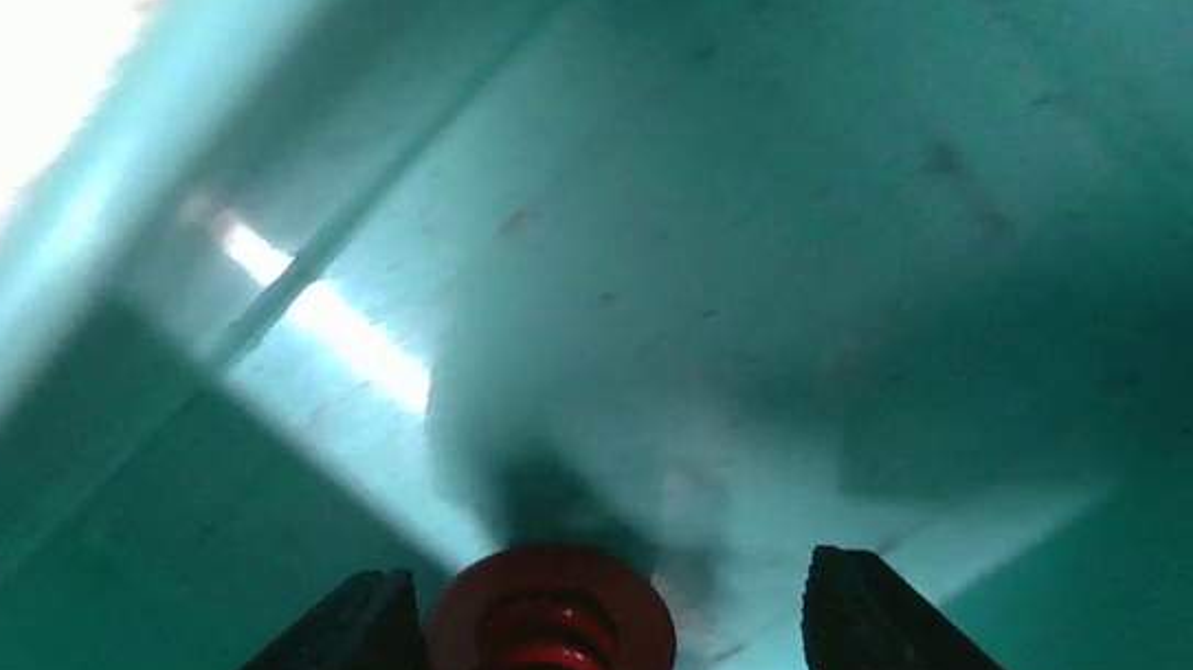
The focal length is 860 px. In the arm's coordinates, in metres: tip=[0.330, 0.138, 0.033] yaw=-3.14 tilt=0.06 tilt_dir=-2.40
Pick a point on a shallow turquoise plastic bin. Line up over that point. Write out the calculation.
Shallow turquoise plastic bin: pixel (712, 179)
Where the gripper would land: (595, 510)
Gap right in the image ≈ 0.013 m
Gap up in the image ≈ 0.044 m
Image right, in the arm's axes = (cos(yaw), sin(yaw)) = (cos(-3.14), sin(-3.14)) = (-1.000, -0.002)
Image up, in the arm's axes = (-sin(yaw), cos(yaw)) = (0.002, -1.000)
Move = gap right × image right + gap up × image up = 0.013 × (-1.000, -0.002) + 0.044 × (0.002, -1.000) = (-0.013, -0.044) m
Target = tip + move = (0.330, 0.138) + (-0.013, -0.044) = (0.317, 0.094) m
Distance to move = √((-0.013)² + (-0.044)²) = 0.046 m
Lined up to begin with (within 0.02 m)? 0.046 ≥ 0.02, so no
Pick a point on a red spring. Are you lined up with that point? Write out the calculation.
Red spring: pixel (550, 640)
Where the gripper would land: (595, 510)
Gap right in the image ≈ -0.006 m
Gap up in the image ≈ -0.013 m
Image right, in the arm's axes = (cos(yaw), sin(yaw)) = (cos(-3.14), sin(-3.14)) = (-1.000, -0.002)
Image up, in the arm's axes = (-sin(yaw), cos(yaw)) = (0.002, -1.000)
Move = gap right × image right + gap up × image up = -0.006 × (-1.000, -0.002) + (-0.013) × (0.002, -1.000) = (0.006, 0.013) m
Target = tip + move = (0.330, 0.138) + (0.006, 0.013) = (0.336, 0.151) m
Distance to move = √(0.006² + 0.013²) = 0.014 m
Lined up (within 0.02 m)? 0.014 < 0.02, so yes
